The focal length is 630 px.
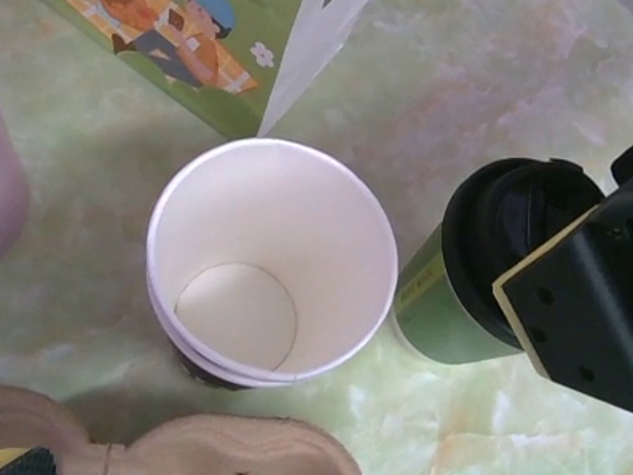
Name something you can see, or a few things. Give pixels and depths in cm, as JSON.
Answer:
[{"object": "dark green wall", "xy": [424, 305], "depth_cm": 31.0}]

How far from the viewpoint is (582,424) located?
0.36 metres

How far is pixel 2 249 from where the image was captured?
0.31m

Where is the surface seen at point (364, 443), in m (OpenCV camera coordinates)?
(0.026, 0.109, 0.328)

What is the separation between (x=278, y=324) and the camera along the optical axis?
319 mm

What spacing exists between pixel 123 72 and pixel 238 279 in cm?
14.8

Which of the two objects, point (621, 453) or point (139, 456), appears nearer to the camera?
point (139, 456)

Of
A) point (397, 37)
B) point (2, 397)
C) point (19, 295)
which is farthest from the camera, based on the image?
point (397, 37)

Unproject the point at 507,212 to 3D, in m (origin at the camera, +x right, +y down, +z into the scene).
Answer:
(0.080, -0.010, 0.256)

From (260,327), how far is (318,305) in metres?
0.04

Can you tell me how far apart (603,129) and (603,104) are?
0.02 meters

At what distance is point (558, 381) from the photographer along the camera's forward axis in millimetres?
192

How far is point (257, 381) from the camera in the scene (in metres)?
0.21

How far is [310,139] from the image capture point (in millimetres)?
389

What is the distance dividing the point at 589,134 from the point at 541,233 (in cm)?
23.5

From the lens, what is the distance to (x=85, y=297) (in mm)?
321

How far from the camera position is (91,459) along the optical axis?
0.24 metres

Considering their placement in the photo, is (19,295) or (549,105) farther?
(549,105)
